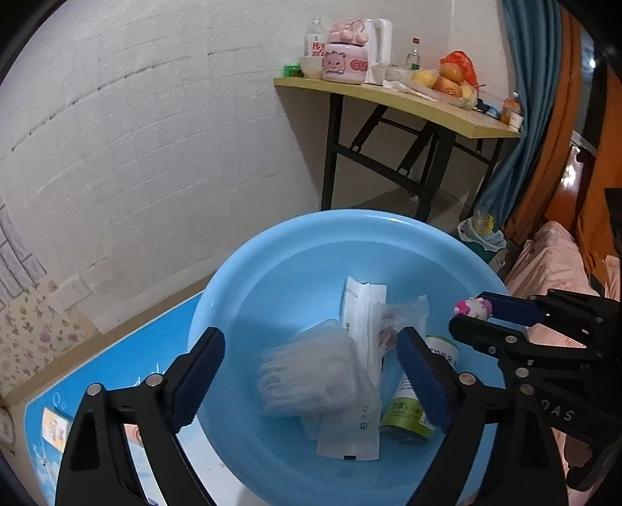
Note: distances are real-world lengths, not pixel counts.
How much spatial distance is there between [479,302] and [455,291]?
0.072 meters

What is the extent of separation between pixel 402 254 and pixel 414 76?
70.3 cm

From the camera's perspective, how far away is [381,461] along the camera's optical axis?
0.455 ft

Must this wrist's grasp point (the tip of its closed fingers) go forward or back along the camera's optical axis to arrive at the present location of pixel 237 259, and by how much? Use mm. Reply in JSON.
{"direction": "forward", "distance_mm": 52}

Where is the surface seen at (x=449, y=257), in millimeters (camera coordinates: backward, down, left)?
(-207, -7, -136)

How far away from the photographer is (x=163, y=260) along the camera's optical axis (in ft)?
2.342

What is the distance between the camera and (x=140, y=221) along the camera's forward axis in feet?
1.900

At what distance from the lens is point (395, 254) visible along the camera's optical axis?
236 mm

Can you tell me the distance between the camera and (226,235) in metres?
0.838

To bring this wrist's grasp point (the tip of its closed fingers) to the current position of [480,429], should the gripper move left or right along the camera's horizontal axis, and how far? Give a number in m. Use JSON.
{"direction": "right", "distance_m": 0.049}

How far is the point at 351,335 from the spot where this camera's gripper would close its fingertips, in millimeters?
102

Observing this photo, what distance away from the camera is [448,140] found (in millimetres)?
424

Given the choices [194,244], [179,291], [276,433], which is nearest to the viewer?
[276,433]

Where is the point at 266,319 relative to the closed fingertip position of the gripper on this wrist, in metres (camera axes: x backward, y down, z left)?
(-0.071, 0.013, 0.038)

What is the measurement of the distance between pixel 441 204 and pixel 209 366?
5.694 feet

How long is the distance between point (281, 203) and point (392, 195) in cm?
81.0

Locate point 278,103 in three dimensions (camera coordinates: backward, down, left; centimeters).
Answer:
(-63.0, -50.6, 10.1)

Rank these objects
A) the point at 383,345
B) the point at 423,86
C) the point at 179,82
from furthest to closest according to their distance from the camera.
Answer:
the point at 423,86 > the point at 179,82 > the point at 383,345

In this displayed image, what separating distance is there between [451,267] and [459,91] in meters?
0.659

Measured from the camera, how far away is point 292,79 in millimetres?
510

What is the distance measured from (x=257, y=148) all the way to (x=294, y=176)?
211 mm

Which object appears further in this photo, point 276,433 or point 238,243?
point 238,243

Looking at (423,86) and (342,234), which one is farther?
(423,86)

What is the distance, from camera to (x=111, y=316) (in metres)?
0.662

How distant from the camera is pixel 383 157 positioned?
3.616 feet

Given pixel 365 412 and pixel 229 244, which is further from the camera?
pixel 229 244

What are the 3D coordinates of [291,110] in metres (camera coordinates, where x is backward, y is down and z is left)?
(-0.672, -0.506, 0.062)
